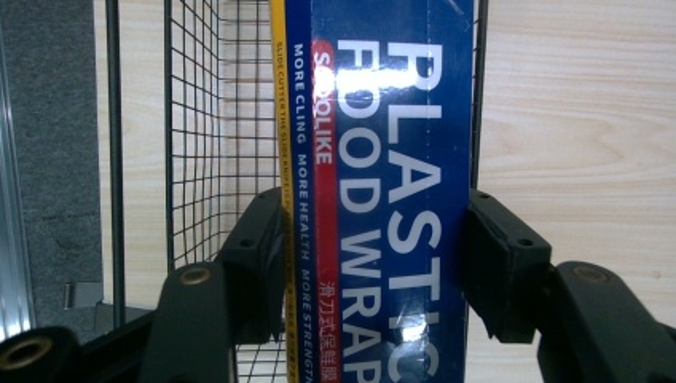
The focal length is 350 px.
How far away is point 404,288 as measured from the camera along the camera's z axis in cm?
8.5

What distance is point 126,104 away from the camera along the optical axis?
23.4 centimetres

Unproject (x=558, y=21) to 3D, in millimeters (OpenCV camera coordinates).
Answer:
(152, -118, 237)

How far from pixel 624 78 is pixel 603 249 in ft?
0.404

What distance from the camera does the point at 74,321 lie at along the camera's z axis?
0.863 metres

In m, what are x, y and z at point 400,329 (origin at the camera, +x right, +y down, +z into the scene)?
(0.016, 0.034, 0.086)

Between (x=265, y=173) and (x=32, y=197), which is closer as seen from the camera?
(x=265, y=173)

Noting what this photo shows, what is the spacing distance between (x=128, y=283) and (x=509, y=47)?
1.033 feet

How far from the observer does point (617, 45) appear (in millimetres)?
240

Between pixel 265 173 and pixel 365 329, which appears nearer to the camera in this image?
pixel 365 329

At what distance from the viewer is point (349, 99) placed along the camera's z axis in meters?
0.078

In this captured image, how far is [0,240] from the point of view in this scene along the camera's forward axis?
81.7cm

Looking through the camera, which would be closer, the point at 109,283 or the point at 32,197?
the point at 109,283

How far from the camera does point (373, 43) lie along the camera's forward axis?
78 millimetres

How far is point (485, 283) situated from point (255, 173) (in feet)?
0.615

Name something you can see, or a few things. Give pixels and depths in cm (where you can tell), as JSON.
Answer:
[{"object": "black wire basket", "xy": [208, 120]}, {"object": "metal rail", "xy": [13, 198], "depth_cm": 81.7}]

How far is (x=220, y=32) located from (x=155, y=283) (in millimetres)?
180

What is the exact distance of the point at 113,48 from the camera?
0.376 ft
